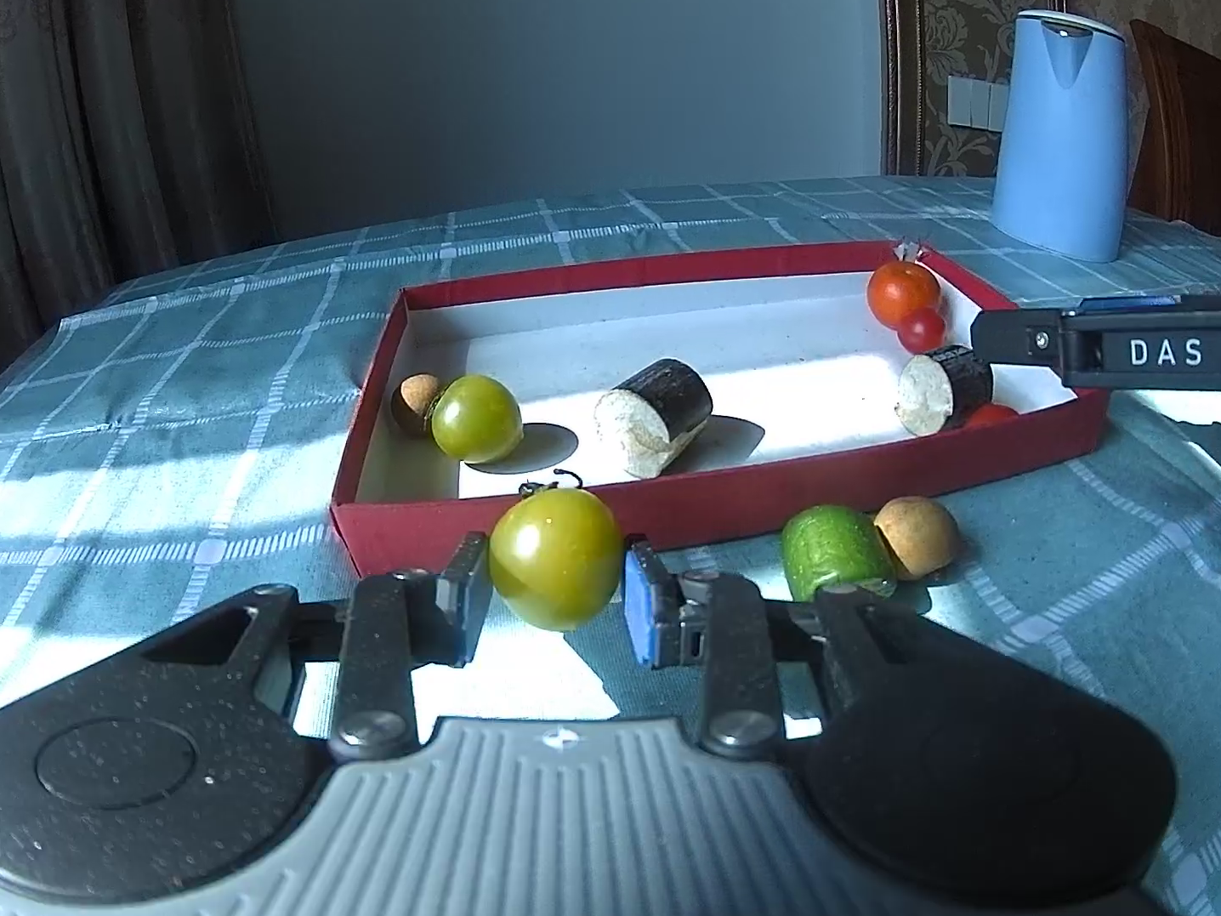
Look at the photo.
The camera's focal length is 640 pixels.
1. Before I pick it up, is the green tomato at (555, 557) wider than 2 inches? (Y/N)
N.
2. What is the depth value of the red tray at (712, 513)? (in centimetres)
About 19 centimetres.
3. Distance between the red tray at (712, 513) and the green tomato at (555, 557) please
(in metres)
About 0.08 metres.
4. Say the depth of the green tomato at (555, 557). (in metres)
About 0.13 metres.
